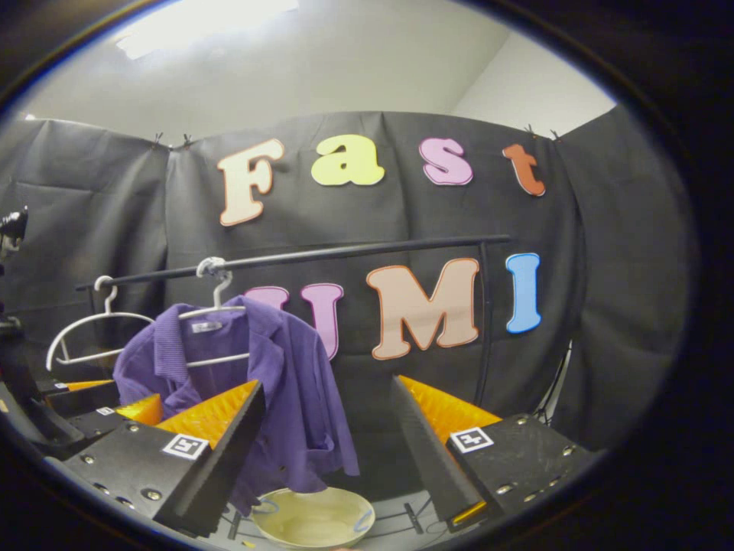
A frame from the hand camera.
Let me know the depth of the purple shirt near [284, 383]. 38.3 centimeters.
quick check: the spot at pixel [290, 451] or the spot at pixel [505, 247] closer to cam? The spot at pixel [290, 451].
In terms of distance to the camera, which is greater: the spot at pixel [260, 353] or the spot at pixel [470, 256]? The spot at pixel [470, 256].
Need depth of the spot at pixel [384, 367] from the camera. 68.5 centimeters.
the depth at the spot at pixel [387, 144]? 75.9 centimeters.
